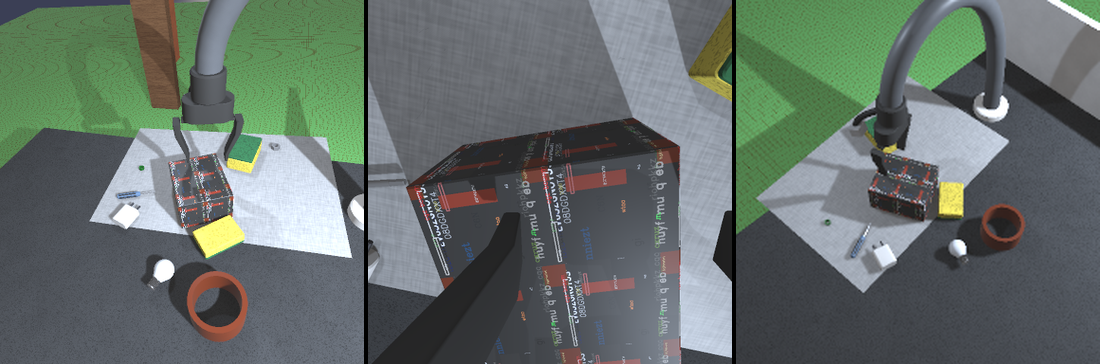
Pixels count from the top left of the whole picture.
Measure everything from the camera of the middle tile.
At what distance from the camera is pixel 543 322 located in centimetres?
14.0

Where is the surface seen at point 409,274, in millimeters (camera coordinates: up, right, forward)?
(-73, -112, 225)

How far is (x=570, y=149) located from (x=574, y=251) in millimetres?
45

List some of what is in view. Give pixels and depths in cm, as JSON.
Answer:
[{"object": "box", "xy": [570, 239], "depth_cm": 12.2}]

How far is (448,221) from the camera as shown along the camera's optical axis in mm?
121

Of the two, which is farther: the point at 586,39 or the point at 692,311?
the point at 692,311

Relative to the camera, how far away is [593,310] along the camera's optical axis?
0.136 m

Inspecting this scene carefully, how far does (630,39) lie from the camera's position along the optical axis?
0.522ft

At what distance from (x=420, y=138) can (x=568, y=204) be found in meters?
0.121

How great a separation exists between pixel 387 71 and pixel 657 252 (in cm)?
18.0

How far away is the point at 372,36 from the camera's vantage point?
0.536 ft

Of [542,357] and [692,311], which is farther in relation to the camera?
[692,311]

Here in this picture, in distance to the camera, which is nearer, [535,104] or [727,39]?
[727,39]

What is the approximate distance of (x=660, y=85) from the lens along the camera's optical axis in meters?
0.168

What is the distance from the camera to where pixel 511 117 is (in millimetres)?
177

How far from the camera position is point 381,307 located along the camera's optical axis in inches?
9.43

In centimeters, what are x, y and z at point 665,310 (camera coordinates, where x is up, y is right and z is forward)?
(-6.1, 5.5, 13.4)

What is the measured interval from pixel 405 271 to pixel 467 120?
0.442ft
